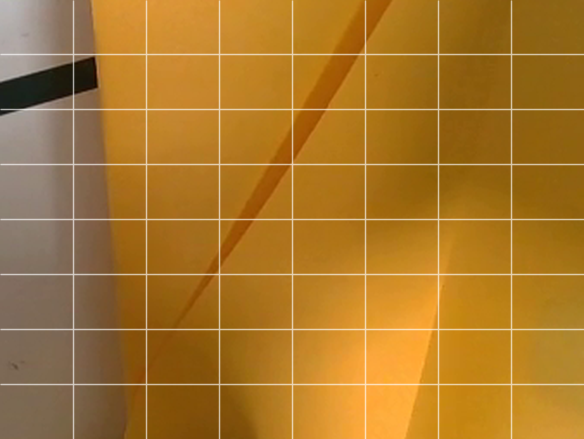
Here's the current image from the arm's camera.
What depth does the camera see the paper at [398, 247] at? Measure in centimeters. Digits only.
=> 11.0
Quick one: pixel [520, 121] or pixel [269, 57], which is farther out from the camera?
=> pixel [520, 121]
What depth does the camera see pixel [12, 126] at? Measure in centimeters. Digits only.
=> 8.2
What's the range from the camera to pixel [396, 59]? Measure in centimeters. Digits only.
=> 10.6
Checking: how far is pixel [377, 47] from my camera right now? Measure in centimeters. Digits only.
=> 10.4
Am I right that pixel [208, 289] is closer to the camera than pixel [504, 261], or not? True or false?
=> True.
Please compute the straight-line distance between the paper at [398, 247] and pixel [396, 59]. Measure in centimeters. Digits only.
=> 2.9
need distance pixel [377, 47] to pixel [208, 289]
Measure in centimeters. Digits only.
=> 4.4
